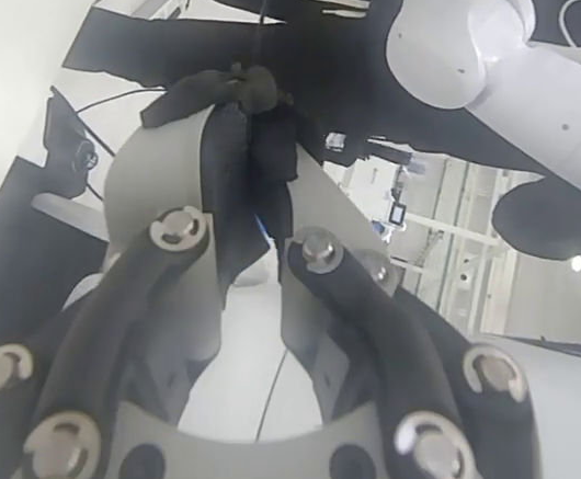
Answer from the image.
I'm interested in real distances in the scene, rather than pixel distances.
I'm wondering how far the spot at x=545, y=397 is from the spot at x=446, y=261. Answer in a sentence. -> Measured in 3D, the distance from the spot at x=446, y=261 to the spot at x=545, y=397 is 172.1 inches.
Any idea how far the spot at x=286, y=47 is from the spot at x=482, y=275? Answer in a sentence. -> The spot at x=286, y=47 and the spot at x=482, y=275 are 164.7 inches apart.
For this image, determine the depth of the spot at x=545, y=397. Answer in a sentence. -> From where the picture was taken, the spot at x=545, y=397 is about 13.9 inches away.
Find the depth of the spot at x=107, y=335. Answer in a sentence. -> The depth of the spot at x=107, y=335 is 2.8 inches.
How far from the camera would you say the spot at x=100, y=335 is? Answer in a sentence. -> The spot at x=100, y=335 lies at roughly 2.8 inches from the camera.
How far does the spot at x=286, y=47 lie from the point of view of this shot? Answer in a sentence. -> The distance between the lens and the spot at x=286, y=47 is 29.0 inches.
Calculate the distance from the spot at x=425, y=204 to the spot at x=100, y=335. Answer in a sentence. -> A straight line from the spot at x=425, y=204 to the spot at x=100, y=335 would be 178.8 inches long.
